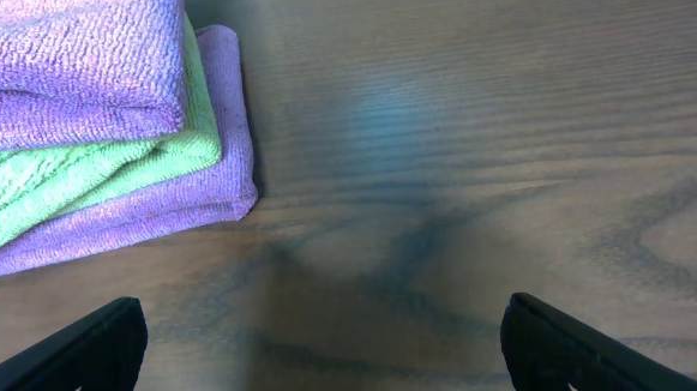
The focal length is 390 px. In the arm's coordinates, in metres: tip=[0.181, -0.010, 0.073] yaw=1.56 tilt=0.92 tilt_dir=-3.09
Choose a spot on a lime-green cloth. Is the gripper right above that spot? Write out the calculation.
Lime-green cloth: at (85, 169)
Going straight down, the gripper lands at: (329, 338)
Offset right in the picture ≈ -0.098 m
Offset up in the picture ≈ 0.062 m
Picture right, in the arm's axes = (cos(yaw), sin(yaw)) = (cos(1.56), sin(1.56)) = (0.011, 1.000)
Picture up, in the arm's axes = (-sin(yaw), cos(yaw)) = (-1.000, 0.011)
Move = offset right × picture right + offset up × picture up = -0.098 × (0.011, 1.000) + 0.062 × (-1.000, 0.011) = (-0.063, -0.097) m
Target = tip + move = (0.181, -0.010) + (-0.063, -0.097) = (0.118, -0.107) m
Distance to move = √((-0.063)² + (-0.097)²) = 0.116 m
Lined up (within 0.02 m)? 0.116 ≥ 0.02, so no
